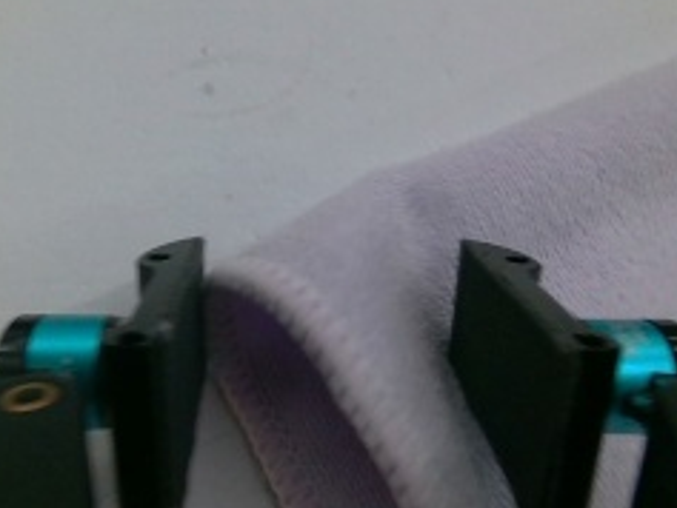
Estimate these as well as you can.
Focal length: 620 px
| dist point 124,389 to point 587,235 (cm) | 9 |
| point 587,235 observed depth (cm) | 12 |
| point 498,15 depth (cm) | 17 |
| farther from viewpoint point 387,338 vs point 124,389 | point 387,338 |
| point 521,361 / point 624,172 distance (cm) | 6 |
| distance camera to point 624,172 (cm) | 12 |
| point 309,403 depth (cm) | 9 |
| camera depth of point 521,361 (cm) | 8 |
